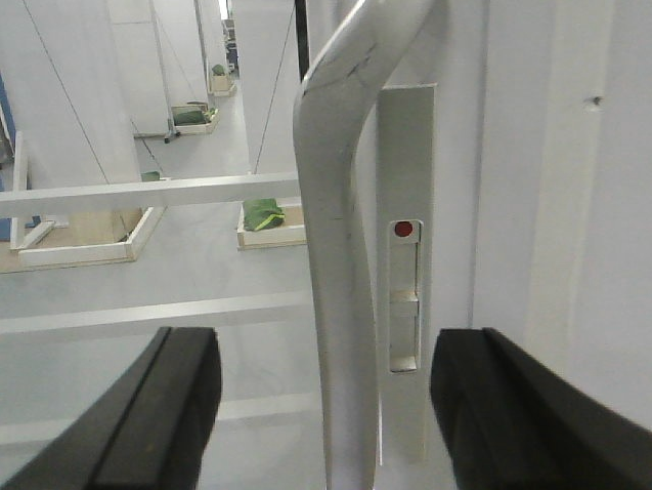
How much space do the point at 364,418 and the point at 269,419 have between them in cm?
9.6

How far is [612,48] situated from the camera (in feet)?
0.75

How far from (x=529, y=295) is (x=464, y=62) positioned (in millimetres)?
124

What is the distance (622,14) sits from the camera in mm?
224

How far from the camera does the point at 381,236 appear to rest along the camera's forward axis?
246 mm

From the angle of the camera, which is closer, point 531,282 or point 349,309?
point 349,309

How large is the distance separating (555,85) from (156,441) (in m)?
0.23

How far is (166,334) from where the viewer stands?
4.15 inches

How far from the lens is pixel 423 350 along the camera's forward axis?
26.9cm

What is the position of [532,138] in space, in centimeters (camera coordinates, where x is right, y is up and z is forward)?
(9.7, 5.0, 23.8)

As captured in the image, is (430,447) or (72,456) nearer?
(72,456)

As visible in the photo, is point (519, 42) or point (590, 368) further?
point (590, 368)

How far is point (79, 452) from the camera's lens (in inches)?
2.93

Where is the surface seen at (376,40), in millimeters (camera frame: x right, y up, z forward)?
(17, 70, 173)

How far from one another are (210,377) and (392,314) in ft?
0.55

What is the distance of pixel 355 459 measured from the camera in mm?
231

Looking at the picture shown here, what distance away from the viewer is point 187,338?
0.342 ft
